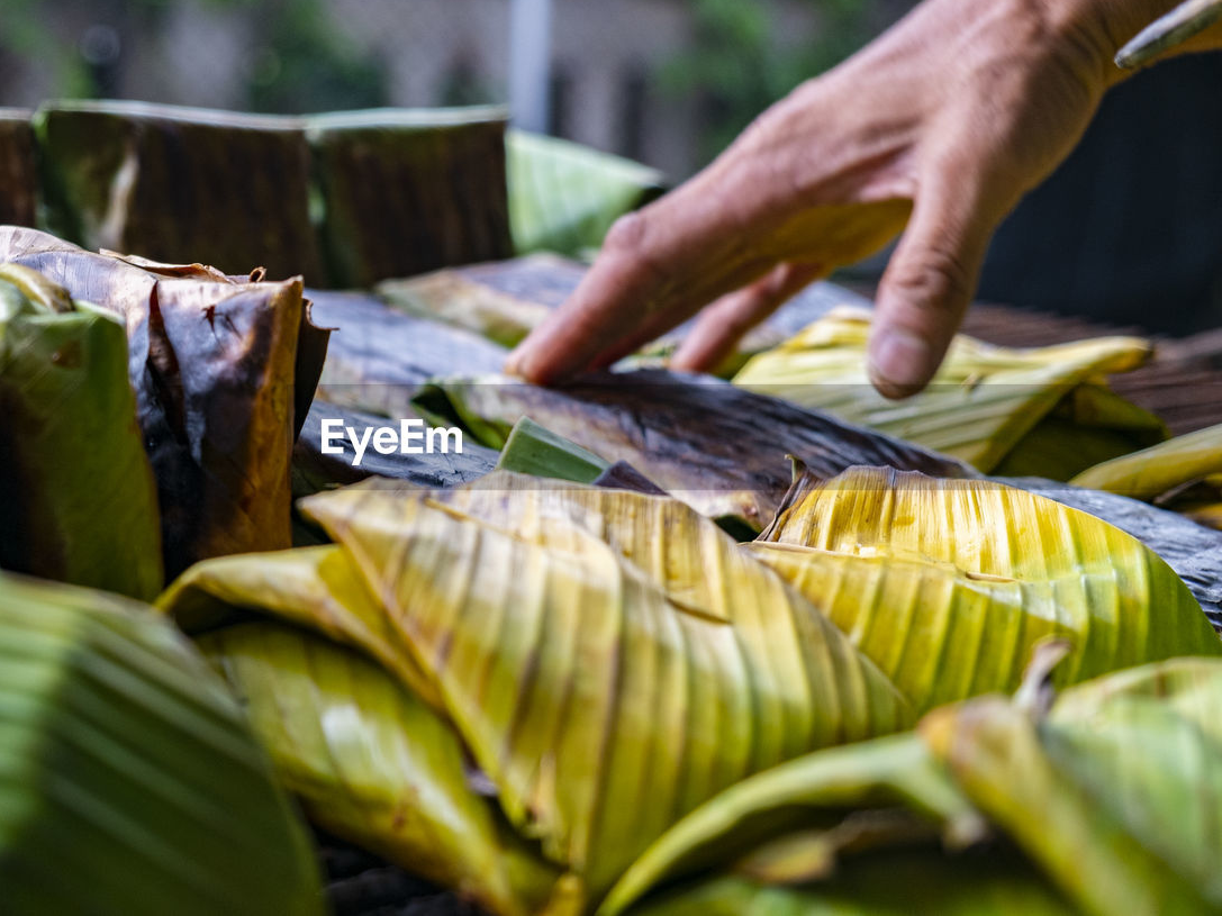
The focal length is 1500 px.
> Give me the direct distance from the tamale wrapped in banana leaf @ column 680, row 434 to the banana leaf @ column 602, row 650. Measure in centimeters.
22.1cm.
